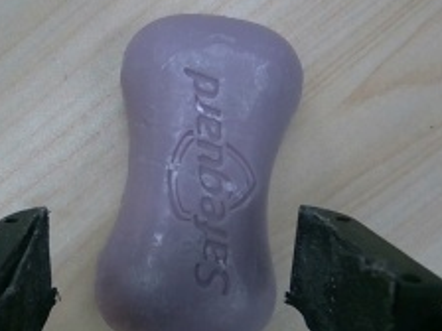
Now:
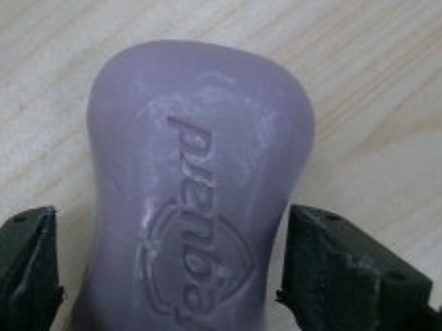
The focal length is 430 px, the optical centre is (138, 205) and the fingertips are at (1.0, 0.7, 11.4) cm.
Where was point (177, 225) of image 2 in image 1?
[194, 151]
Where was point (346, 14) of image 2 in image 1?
out of view
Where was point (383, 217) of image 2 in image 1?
[369, 160]
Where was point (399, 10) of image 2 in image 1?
out of view
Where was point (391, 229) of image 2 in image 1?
[376, 170]
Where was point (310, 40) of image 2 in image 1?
[302, 14]
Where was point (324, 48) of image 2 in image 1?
[314, 20]
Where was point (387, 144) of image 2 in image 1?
[369, 98]
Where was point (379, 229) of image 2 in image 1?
[365, 170]
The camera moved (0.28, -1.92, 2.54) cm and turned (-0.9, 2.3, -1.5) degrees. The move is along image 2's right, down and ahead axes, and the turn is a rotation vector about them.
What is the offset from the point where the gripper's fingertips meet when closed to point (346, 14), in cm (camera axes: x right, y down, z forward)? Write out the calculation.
Match in image 1: out of view, so can't triangulate
Depth ≈ 11.9 cm
Right of the camera = (x - centre x) · depth / focal length = (346 - 138) · 11.9 / 430 = 5.8 cm
Down from the camera = (y - centre y) · depth / focal length = (14 - 205) · 11.9 / 430 = -5.3 cm
From the fingertips = (right, down, depth) - fingertips = (5.8, -5.3, 11.9) - (1.0, 0.7, 11.4) = (4.8, -6.0, 0.5) cm
Would the fingertips close on that exact spot? no
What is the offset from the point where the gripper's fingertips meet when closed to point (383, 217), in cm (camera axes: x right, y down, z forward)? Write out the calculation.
Match in image 1: (369, 160)
Lens distortion: small
Corrected for the turn = (369, 160) rotated by (0.9, -2.3, 1.5) degrees = (349, 160)
Parallax in y = 160 - 217 = -57 px
Pixels from centre = 160 - 205 = -45 px
Depth = (focal length · move down - pixels from centre · move ahead) / parallax = (430 · (-1.92) - (-45) · 2.54) / (-57) = (-825.6 - (-114.3)) / (-57) = -711.3 / (-57) = 12.5 cm
Right of the camera = (x - centre x) · depth / focal length = (383 - 138) · 12.5 / 430 = 7.1 cm
Down from the camera = (y - centre y) · depth / focal length = (217 - 205) · 12.5 / 430 = 0.3 cm
From the fingertips = (right, down, depth) - fingertips = (7.1, 0.3, 12.5) - (1.0, 0.7, 11.4) = (6.1, -0.4, 1.1) cm
Would the fingertips close on that exact spot? no
